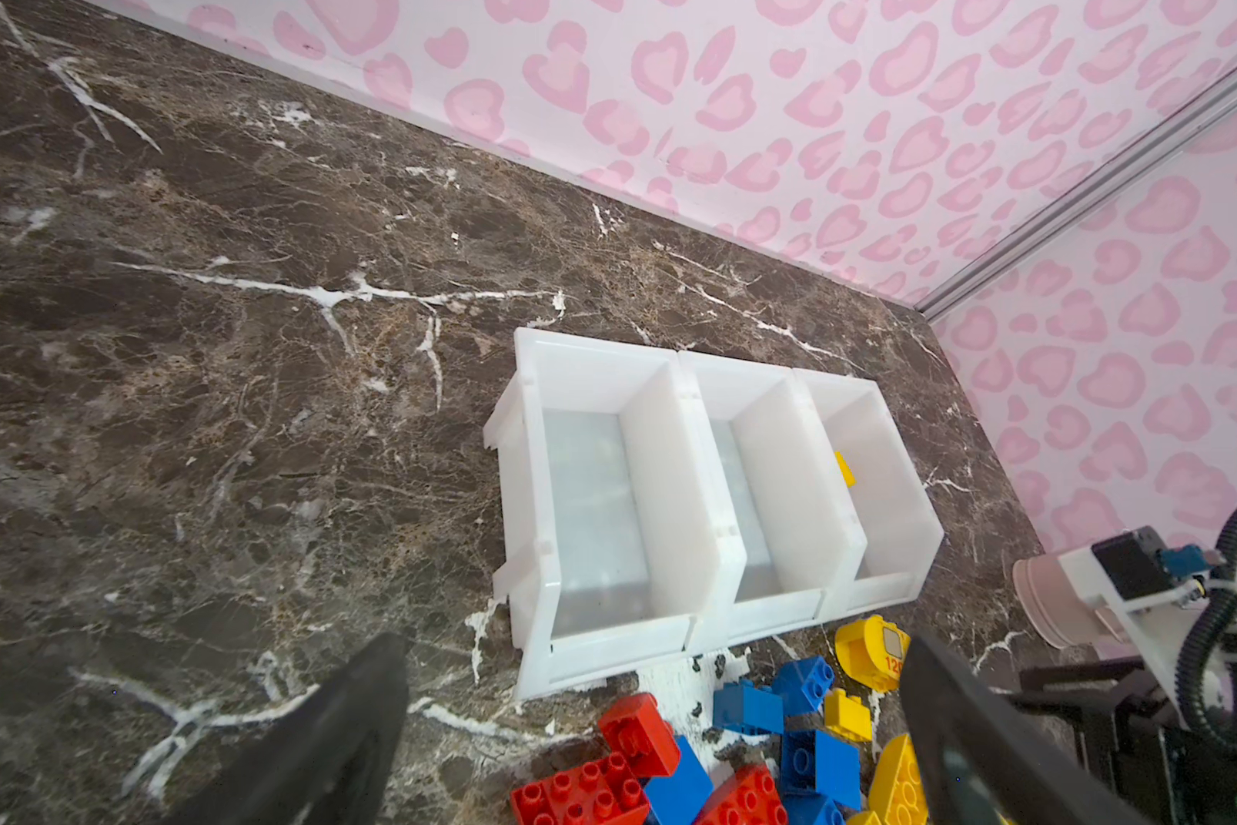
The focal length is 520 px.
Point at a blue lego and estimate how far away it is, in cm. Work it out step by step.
Location: (747, 707)
Endpoints: (713, 707), (782, 707)
Apparent span = 782 - 713 = 69 px
Real span ≈ 4.4 cm
Depth = focal length * real span / apparent span = 520 * 4.4 / 69 = 33.2 cm
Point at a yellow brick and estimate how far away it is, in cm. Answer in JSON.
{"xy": [849, 720], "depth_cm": 37.4}
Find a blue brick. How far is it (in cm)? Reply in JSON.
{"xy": [803, 679], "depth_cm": 34.8}
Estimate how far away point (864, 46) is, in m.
0.527
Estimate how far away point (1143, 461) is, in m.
0.671
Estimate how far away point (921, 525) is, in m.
0.448
